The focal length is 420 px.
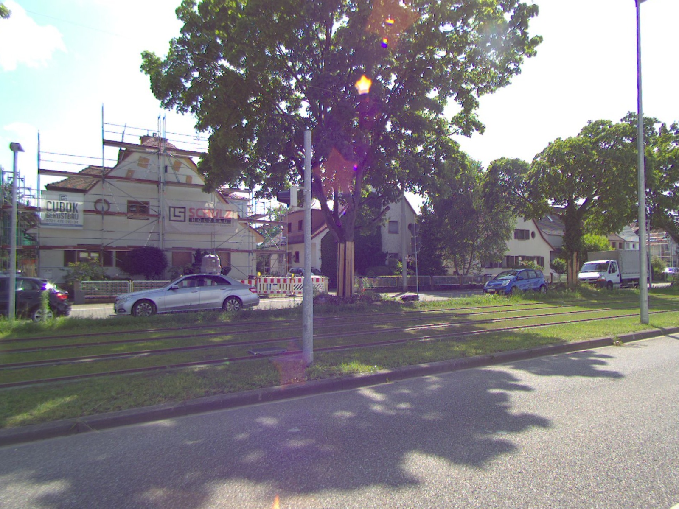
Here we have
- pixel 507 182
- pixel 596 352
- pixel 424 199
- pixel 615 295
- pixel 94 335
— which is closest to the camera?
pixel 596 352

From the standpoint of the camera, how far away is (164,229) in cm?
2645

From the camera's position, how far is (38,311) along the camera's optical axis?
11021 millimetres

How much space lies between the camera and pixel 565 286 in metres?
24.5

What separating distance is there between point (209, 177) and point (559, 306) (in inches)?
625

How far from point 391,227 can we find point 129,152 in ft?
68.7

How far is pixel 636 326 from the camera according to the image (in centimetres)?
996

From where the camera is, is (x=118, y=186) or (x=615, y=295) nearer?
(x=615, y=295)

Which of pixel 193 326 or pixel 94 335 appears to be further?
pixel 193 326

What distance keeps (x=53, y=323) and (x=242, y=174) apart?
1300cm

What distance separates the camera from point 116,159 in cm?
2509

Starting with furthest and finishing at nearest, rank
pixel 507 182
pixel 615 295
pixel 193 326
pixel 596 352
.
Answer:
pixel 507 182 → pixel 615 295 → pixel 193 326 → pixel 596 352

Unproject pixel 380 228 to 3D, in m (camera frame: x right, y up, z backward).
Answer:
(3.51, 2.10, -35.58)

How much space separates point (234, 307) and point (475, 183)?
2355 cm

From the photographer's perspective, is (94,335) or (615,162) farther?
(615,162)

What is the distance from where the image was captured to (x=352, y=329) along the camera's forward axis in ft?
33.3

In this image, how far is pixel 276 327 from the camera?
10.5 m

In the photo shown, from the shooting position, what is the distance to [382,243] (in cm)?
3570

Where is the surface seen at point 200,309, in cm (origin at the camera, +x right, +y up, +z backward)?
(-421, -160, -1251)

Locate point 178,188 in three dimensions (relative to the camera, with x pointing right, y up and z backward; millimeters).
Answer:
(-10505, 4086, -26962)

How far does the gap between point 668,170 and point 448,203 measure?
15817 millimetres

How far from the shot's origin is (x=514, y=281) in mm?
21347

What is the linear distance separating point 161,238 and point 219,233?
12.1ft
